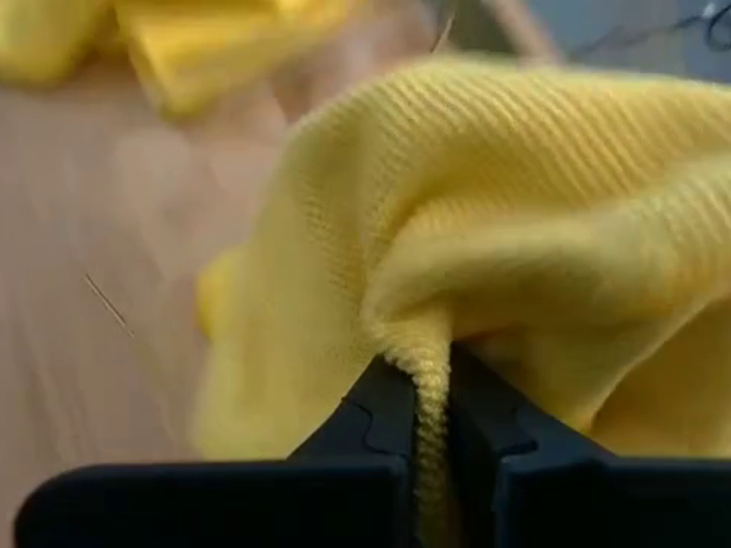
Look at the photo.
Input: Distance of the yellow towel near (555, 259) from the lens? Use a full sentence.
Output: The camera sees the yellow towel near (555, 259) at a depth of 88 mm.
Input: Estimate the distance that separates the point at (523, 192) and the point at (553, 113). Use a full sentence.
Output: The point at (553, 113) lies at a distance from the point at (523, 192) of about 16 mm.
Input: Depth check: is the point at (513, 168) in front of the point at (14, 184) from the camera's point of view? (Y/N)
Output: Y
